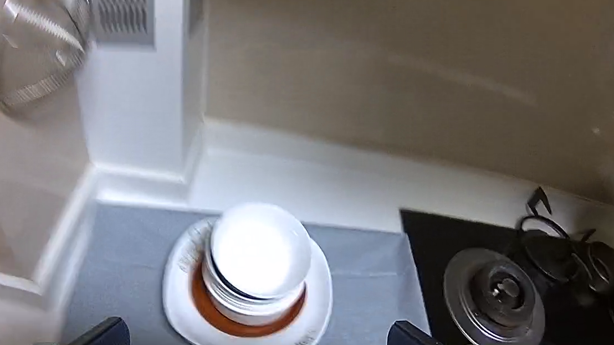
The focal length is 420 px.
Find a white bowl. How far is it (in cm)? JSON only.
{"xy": [261, 251], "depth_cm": 46.7}
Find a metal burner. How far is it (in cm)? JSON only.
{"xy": [492, 300], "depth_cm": 54.1}
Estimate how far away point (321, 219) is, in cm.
65.2
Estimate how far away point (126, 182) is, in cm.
60.8
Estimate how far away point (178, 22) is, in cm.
42.7
